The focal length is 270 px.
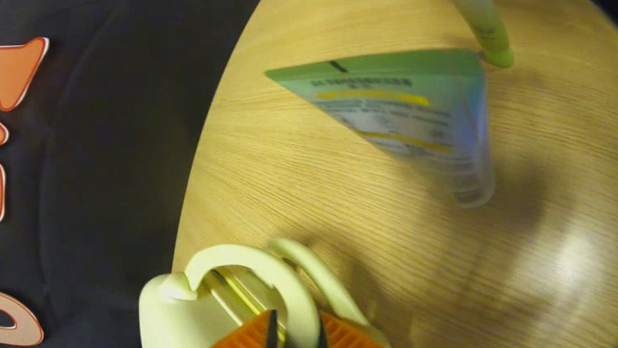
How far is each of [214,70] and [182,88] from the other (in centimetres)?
8.8

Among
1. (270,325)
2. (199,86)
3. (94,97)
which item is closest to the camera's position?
(270,325)

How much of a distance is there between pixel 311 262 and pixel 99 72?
52.1cm

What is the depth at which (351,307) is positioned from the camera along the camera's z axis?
13.3 cm

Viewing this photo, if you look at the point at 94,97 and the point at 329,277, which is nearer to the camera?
the point at 329,277

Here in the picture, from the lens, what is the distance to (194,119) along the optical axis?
564mm

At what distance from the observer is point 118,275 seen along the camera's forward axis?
47.8 centimetres

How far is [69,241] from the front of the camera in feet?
1.215

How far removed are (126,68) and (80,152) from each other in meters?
0.223

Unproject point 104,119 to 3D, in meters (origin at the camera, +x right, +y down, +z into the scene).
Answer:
(-0.411, -0.141, 0.405)

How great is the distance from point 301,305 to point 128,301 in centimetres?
66.9

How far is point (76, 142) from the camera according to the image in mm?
381

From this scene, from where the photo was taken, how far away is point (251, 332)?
0.103 metres

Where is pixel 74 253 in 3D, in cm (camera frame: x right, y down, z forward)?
(-52.1, 18.2, 38.1)

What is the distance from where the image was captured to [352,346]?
0.292 feet

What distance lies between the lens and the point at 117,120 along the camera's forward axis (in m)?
0.428

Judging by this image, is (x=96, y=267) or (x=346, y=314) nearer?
(x=346, y=314)
